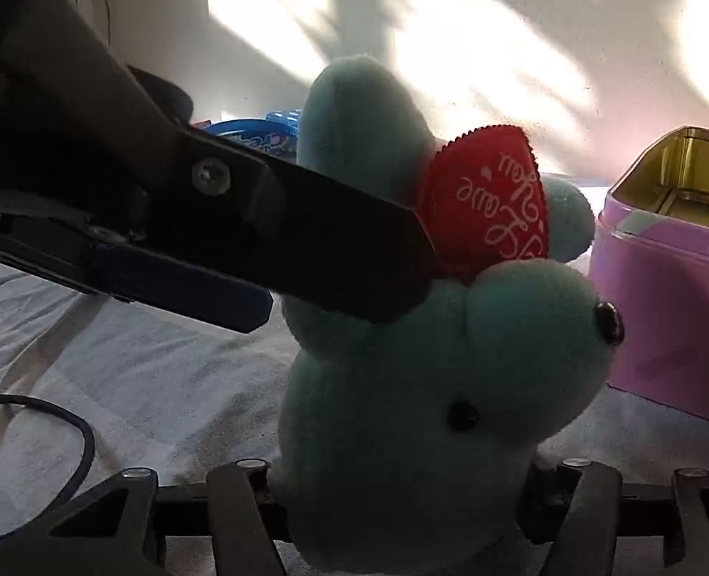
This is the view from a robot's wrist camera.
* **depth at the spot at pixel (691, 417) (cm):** 15.8
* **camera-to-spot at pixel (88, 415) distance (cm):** 19.6
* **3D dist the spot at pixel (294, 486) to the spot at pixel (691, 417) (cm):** 14.8
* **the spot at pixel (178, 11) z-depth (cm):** 62.5
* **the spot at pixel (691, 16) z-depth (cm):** 33.0
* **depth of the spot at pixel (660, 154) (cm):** 27.4
